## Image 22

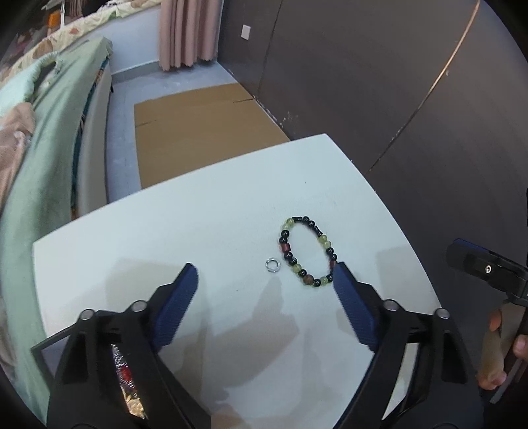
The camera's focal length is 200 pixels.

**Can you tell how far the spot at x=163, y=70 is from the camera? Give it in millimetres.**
1131 millimeters.

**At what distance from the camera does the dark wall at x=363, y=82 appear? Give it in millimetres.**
488 millimeters.

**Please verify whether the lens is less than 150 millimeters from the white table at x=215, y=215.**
No.

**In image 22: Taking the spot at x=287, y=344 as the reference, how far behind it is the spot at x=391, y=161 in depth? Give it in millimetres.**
377 millimeters.

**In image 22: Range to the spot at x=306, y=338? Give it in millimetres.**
153 millimeters.

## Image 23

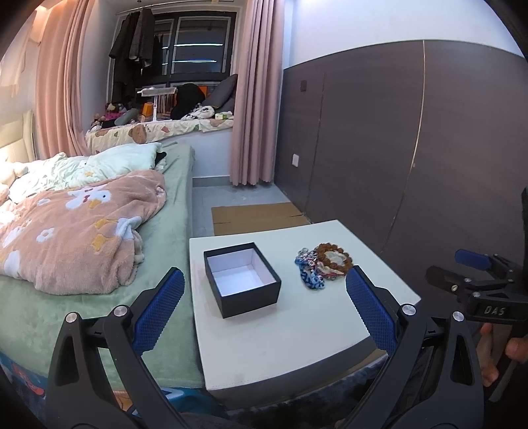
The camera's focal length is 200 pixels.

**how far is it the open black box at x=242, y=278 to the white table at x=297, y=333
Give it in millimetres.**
154 millimeters.

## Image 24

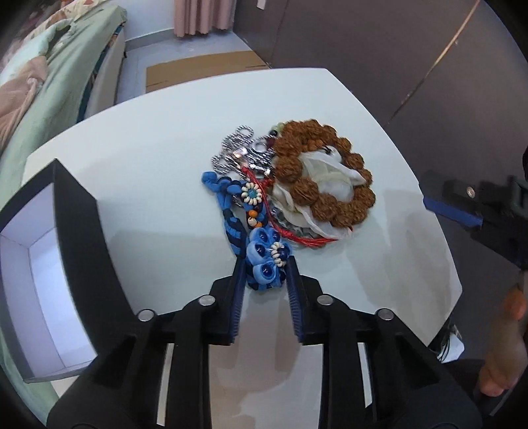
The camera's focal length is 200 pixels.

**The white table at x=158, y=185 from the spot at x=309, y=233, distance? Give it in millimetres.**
115 millimeters.

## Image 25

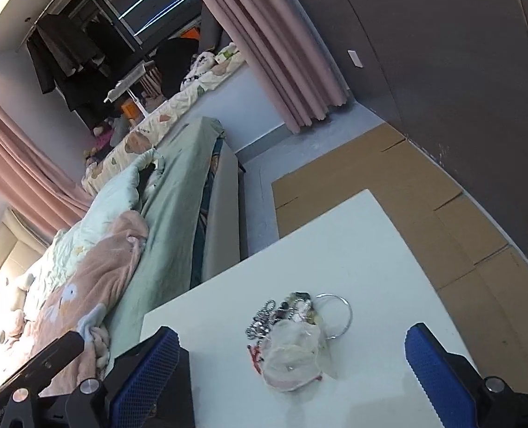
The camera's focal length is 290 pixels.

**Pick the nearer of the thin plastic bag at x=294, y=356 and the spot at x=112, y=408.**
The spot at x=112, y=408.

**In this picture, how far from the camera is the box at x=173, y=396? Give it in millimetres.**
268 millimeters.

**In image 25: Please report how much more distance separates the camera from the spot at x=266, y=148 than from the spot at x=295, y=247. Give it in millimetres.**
1510 millimeters.

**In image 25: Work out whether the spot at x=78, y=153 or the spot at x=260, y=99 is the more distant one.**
The spot at x=78, y=153.

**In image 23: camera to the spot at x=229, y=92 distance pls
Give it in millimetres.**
1798 millimeters.

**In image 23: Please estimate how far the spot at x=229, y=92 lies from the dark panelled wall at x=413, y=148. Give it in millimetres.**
1796 millimeters.

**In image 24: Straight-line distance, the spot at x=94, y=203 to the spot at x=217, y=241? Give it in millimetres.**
100 millimeters.

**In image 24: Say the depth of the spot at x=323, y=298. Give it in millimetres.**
78 millimeters.

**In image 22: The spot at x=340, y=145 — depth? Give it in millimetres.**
691 millimeters.

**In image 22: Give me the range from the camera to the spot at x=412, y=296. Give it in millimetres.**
185 millimeters.

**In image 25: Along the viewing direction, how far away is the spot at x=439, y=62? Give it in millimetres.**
544 millimeters.

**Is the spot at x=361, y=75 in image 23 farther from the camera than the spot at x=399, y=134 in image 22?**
Yes.

